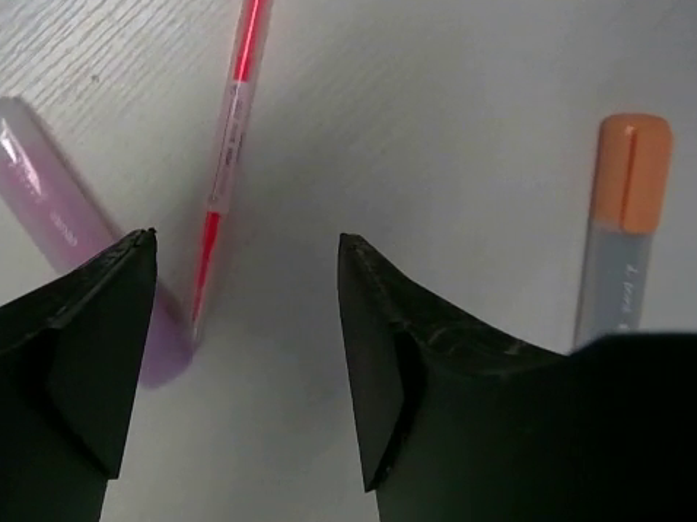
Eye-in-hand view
(1) Which of the gripper's sides, left or right, faces the orange-capped marker @ (623, 220) from the wrist camera's view?
[A] left
[B] right
Solution: [B]
(2) Scrolling through this picture from its lower end, which of the red pen @ (239, 104) or the purple tube @ (50, 199) do you come across first?
[A] the purple tube
[B] the red pen
Solution: [A]
(3) Which side of the purple tube @ (50, 199) would you tap to send it toward the middle of the picture, right or left?
[A] right
[B] left
Solution: [B]
(4) After a quarter turn clockwise, is the purple tube @ (50, 199) below or above the orange-capped marker @ (623, 220)?
[A] below
[B] above
Solution: [B]
(5) Treated as a south-up map, would the orange-capped marker @ (623, 220) lie to the south of the red pen @ (239, 104)?
[A] no
[B] yes
Solution: [A]
